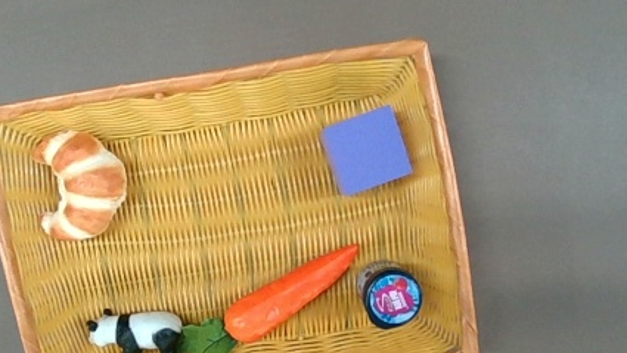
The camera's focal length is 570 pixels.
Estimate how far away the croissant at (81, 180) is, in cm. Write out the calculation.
True span ≈ 9.6 cm
Opposite edges: (76, 131), (88, 238)
Apparent span = sqrt((88 - 76)^2 + (238 - 131)^2) = 108 px
Depth = focal length * true span / apparent span = 570 * 9.6 / 108 = 50.7 cm
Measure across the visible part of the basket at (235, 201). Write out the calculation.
True span ≈ 39.6 cm
Opposite edges: (4, 272), (457, 198)
Apparent span = sqrt((457 - 4)^2 + (272 - 198)^2) = 459 px
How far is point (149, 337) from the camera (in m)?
0.530
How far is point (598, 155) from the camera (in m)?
0.542
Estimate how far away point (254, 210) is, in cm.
54.9
